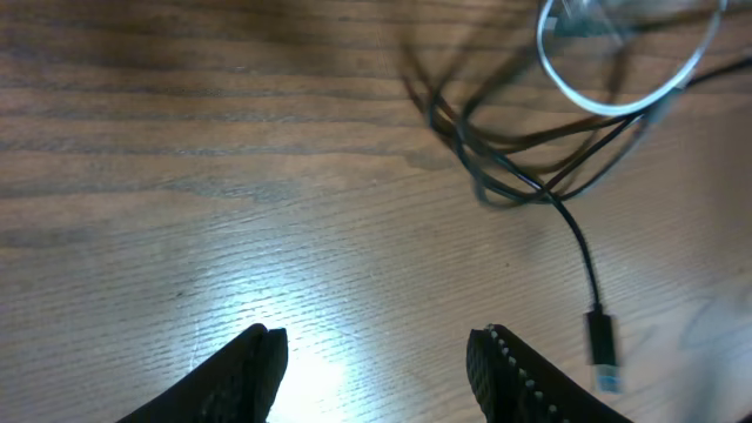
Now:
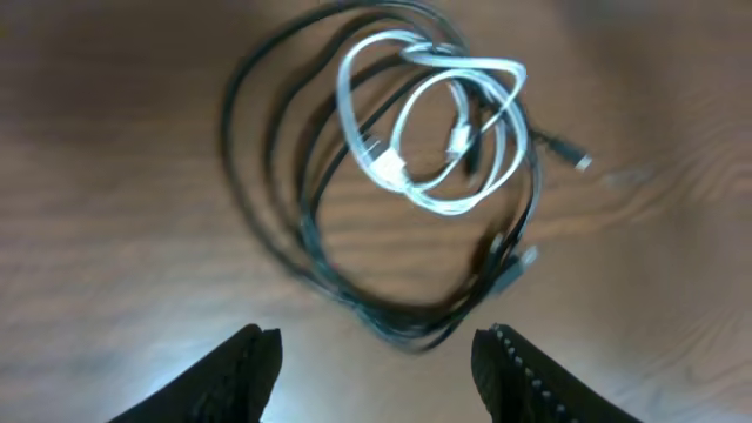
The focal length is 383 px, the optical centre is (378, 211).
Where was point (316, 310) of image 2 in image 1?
[455, 166]
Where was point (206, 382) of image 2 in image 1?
on the gripper
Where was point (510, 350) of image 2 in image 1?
on the gripper
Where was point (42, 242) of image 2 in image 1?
[222, 69]
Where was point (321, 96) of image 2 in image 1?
out of view
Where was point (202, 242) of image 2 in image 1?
[358, 83]
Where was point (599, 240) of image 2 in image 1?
[726, 123]
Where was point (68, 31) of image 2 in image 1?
out of view
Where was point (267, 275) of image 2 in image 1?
[414, 124]
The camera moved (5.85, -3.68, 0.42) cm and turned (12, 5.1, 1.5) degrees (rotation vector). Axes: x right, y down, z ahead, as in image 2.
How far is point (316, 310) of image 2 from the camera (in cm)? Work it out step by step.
In image 1: (455, 166)
Lens distortion: small
Corrected for the turn = (455, 166) rotated by (-12, -5.1, -1.5) degrees = (420, 245)
Disparity in x = 420 − 316 = 104 px
Pixels from centre = 420 − 378 = 42 px
Depth = (focal length × move right − pixels from centre × move ahead) / disparity = (383 × 5.85 − 42 × 0.42) / 104 = (2240.55 − 17.64) / 104 = 2222.91 / 104 = 21.4 cm
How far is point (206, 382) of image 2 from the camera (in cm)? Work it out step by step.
In image 1: it moves with the camera, so can't triangulate
Depth ≈ 6.5 cm
